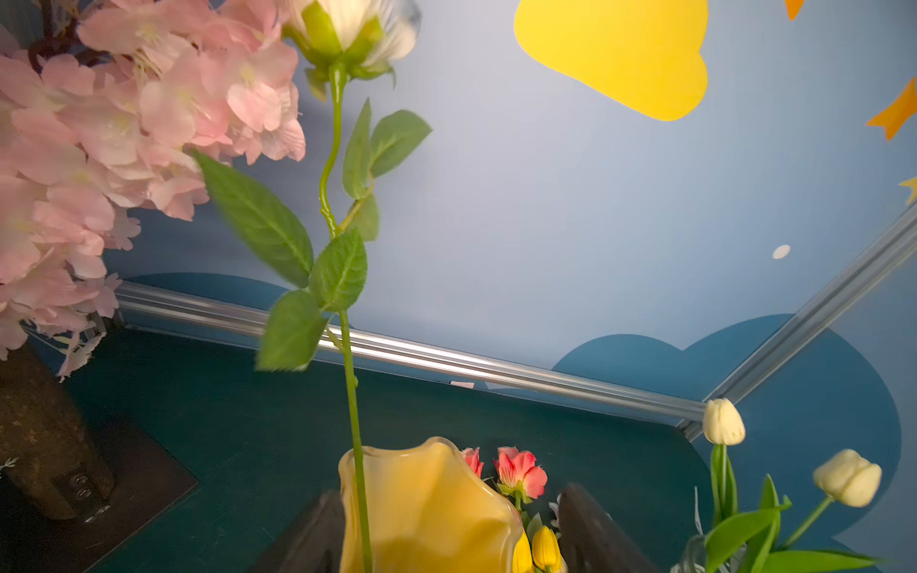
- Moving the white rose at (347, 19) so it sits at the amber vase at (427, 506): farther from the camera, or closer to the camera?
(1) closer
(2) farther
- (2)
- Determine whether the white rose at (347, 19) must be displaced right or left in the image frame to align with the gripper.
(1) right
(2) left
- (1)
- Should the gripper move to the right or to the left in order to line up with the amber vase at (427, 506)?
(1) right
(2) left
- (2)
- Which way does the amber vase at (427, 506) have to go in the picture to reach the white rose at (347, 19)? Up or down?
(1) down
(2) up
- (2)
